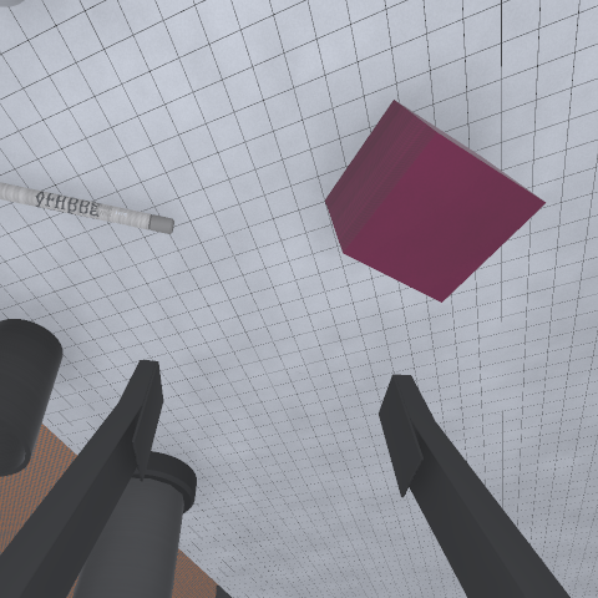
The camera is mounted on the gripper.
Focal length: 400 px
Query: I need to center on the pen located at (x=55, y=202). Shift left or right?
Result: Left.
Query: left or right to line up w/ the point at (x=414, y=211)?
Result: Right.
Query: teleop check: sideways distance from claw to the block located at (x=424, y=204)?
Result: 5.6 centimeters right.
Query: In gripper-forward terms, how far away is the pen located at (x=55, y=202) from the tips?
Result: 9.1 centimeters.
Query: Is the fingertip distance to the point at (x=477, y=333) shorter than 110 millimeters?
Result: No.
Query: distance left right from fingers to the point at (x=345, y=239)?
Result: 3.0 centimeters right.
